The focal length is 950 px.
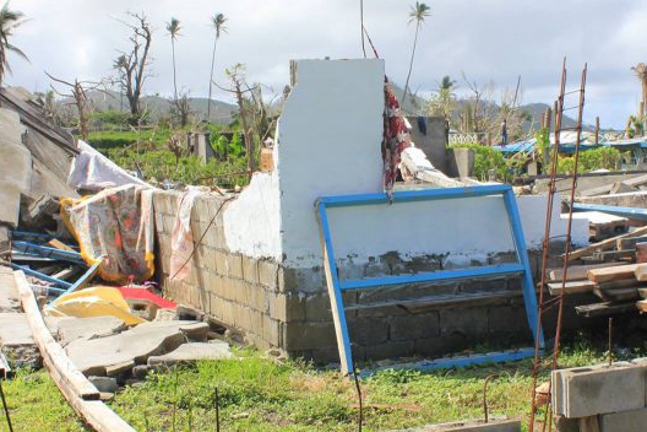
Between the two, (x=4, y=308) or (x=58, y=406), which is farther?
(x=4, y=308)

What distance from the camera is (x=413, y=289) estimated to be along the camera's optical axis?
29.0 feet

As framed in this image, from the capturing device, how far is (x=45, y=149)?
17458 millimetres

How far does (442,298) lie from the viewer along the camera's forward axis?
8801 millimetres

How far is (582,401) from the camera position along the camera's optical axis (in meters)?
5.00

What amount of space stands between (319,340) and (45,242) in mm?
7487

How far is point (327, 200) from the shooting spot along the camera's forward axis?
8611mm

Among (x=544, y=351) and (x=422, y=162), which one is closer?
(x=544, y=351)

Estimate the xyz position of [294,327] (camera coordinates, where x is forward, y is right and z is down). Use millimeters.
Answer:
(8586, -256, 1001)

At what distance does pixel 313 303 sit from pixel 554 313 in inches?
89.1

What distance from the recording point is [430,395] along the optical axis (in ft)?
23.9

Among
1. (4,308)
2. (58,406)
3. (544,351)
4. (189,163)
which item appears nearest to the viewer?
(58,406)

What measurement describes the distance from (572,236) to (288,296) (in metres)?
3.33

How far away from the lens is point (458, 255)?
29.6ft

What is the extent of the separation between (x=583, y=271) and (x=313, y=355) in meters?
2.63

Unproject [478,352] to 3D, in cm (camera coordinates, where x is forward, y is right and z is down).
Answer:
(877, 145, 128)

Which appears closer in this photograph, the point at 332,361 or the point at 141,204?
the point at 332,361

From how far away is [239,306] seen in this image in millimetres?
9764

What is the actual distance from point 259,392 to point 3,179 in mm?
9236

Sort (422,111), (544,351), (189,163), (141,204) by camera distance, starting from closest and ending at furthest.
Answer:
1. (544,351)
2. (141,204)
3. (189,163)
4. (422,111)

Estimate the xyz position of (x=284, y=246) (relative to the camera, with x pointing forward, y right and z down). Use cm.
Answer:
(861, -34, 27)

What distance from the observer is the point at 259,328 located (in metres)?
9.24

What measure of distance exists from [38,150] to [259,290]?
9315 millimetres
